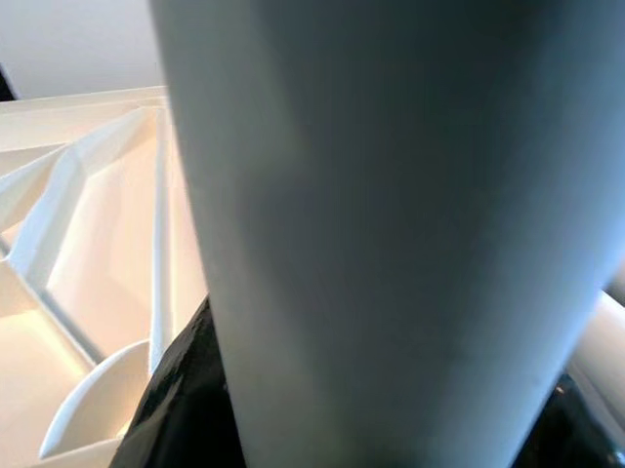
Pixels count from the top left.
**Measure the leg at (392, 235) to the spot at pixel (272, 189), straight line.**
1.5 cm

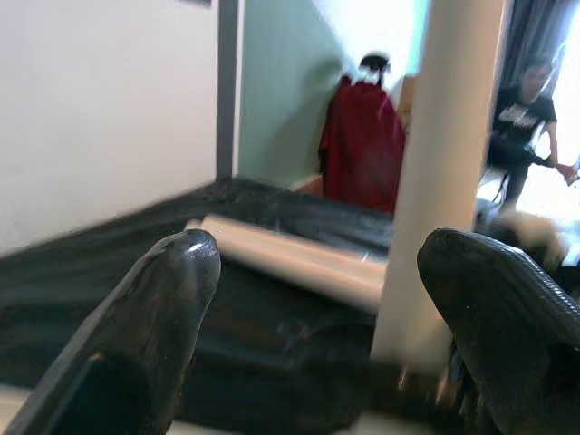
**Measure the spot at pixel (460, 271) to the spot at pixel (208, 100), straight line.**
87.3 cm

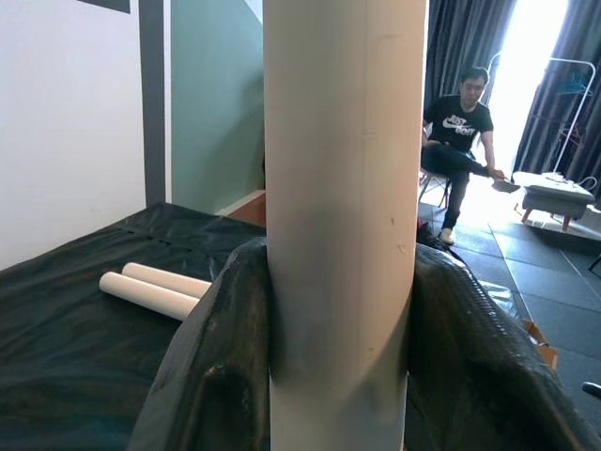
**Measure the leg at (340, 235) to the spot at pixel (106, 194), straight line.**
85.5 cm

